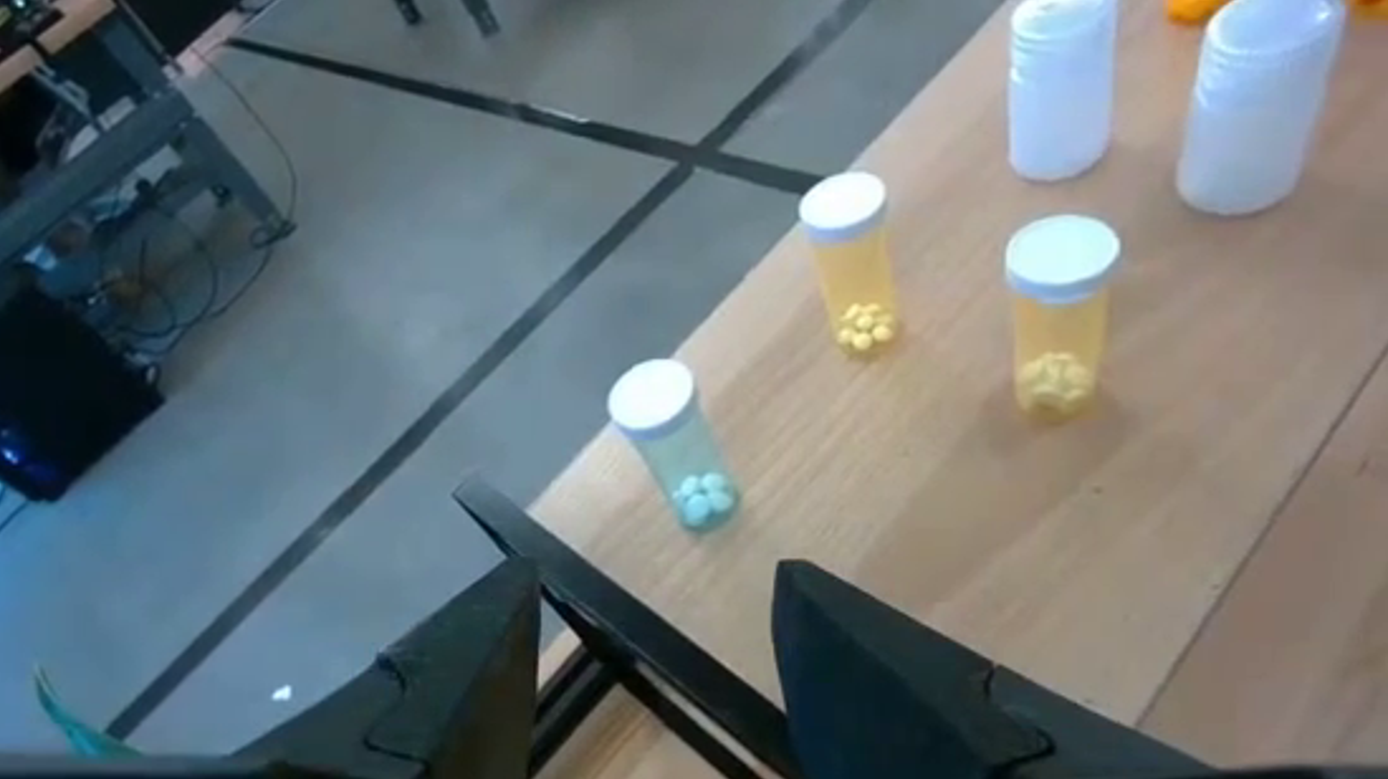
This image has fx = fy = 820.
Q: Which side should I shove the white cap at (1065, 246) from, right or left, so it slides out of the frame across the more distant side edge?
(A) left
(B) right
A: B
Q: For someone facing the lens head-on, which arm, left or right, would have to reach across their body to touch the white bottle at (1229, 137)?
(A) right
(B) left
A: A
